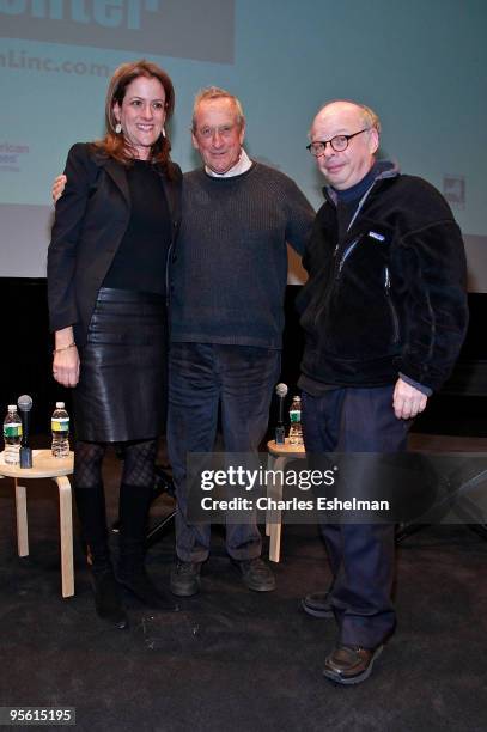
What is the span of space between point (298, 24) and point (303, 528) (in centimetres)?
278

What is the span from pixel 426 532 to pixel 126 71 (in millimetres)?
2057

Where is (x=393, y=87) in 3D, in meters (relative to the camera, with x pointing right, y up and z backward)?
(0.88, 1.64, -4.12)

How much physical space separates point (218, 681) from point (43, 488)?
1.94m

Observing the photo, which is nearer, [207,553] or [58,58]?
[207,553]

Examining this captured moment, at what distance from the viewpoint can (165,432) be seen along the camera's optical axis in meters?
2.22

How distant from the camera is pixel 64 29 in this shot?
141 inches

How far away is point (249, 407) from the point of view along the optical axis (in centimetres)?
221

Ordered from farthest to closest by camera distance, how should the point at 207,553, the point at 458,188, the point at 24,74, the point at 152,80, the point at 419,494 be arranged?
the point at 458,188 > the point at 24,74 > the point at 419,494 > the point at 207,553 > the point at 152,80

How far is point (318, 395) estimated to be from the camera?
1.81 m

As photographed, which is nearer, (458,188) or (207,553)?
(207,553)

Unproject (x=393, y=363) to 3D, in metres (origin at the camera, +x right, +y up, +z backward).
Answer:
(0.36, 0.01, -1.68)

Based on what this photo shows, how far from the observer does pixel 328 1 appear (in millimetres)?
3916

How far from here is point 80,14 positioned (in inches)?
141

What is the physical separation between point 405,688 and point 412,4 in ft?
12.3

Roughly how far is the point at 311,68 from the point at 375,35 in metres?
0.43

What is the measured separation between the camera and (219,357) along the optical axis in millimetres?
2154

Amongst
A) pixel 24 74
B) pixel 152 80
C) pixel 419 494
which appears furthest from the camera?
pixel 24 74

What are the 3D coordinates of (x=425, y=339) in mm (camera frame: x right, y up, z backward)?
(411, 61, -1581)

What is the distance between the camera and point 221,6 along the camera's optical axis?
3.76 m

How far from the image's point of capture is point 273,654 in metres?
1.84

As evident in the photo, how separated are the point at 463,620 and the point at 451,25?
3506 mm
